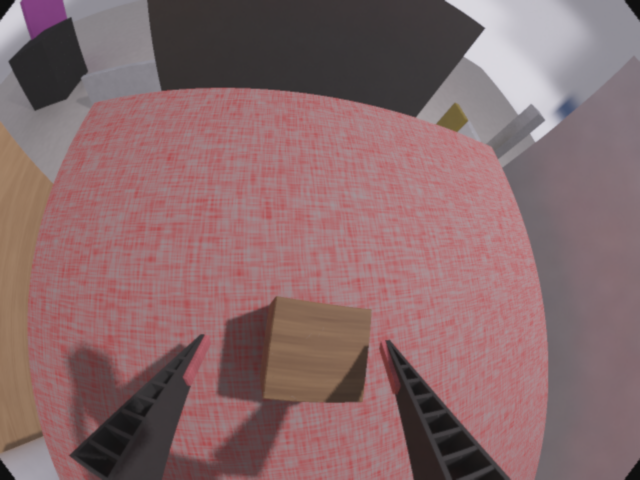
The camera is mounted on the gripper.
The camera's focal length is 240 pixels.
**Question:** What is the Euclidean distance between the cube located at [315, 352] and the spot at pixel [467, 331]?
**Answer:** 18.1 centimeters

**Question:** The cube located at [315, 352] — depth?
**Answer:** 11.2 centimeters

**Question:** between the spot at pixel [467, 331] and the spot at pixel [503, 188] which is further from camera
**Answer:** the spot at pixel [503, 188]

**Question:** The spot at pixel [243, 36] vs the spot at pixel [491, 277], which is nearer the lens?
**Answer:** the spot at pixel [491, 277]

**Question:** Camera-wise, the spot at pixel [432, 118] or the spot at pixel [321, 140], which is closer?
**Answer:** the spot at pixel [321, 140]

